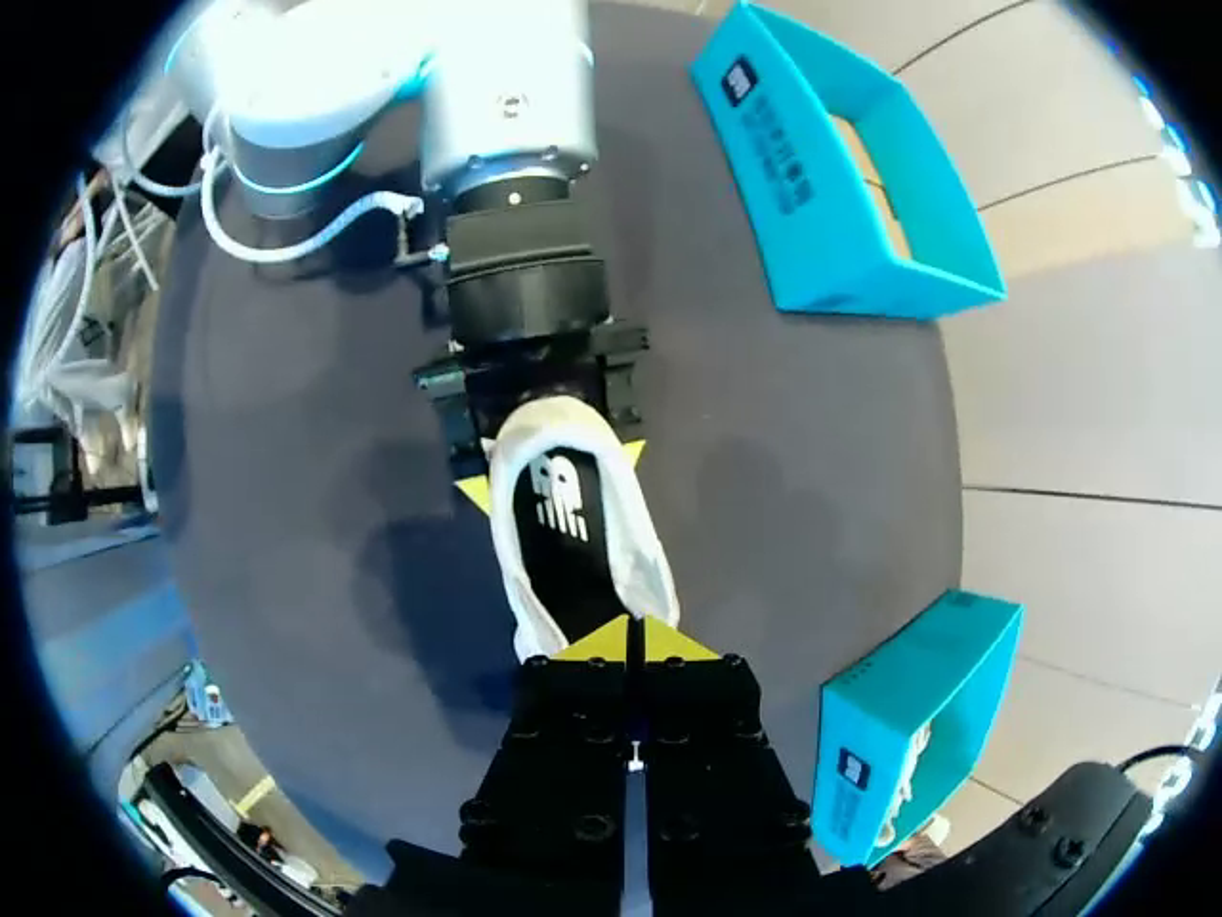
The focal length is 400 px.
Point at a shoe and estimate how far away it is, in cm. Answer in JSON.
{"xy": [575, 539], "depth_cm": 25.6}
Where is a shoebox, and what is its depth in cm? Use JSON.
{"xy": [940, 673], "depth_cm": 31.1}
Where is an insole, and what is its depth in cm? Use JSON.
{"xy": [558, 495], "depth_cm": 25.1}
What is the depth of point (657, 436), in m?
0.312
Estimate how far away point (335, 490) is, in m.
0.236
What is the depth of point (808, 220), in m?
0.270
